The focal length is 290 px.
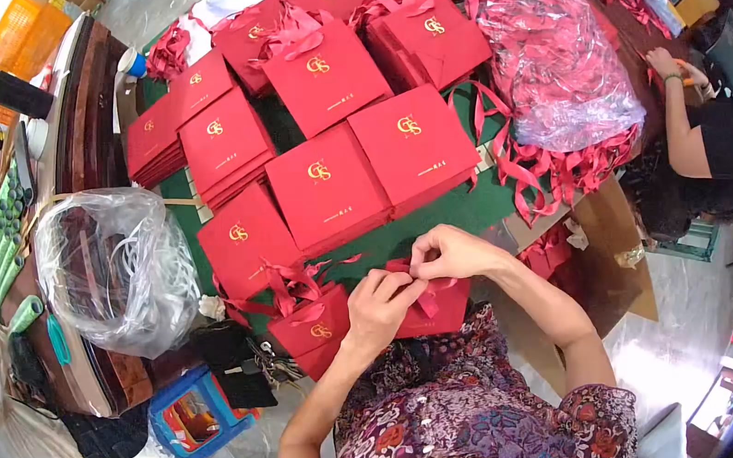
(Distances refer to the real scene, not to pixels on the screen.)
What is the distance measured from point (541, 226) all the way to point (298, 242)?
398mm

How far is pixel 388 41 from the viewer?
0.366 meters

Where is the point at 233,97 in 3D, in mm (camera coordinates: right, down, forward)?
(-222, -219, 403)

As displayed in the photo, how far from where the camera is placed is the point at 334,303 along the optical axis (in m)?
0.420

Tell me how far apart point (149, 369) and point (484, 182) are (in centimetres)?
68.1

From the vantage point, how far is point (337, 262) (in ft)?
1.508

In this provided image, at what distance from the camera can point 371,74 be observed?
370mm

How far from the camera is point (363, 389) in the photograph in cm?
48.2

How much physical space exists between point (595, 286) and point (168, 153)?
4.025 feet

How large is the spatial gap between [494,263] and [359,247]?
220 mm

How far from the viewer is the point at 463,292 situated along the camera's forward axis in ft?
1.403

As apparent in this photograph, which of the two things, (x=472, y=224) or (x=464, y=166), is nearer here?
(x=464, y=166)

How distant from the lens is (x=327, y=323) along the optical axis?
42.5 centimetres

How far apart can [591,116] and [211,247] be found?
0.631m

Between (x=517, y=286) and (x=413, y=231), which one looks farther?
(x=413, y=231)

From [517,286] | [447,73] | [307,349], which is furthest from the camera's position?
[307,349]

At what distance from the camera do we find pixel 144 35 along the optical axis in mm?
1190

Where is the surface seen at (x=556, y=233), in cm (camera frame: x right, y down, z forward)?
(57.7, 2.4, 72.5)

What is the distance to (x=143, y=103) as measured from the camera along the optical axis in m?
0.527

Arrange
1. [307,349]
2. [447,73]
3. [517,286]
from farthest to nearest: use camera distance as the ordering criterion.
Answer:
[307,349]
[447,73]
[517,286]

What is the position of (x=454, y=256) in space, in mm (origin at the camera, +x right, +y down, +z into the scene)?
(109, 35, 343)

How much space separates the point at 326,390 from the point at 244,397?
23.8 cm
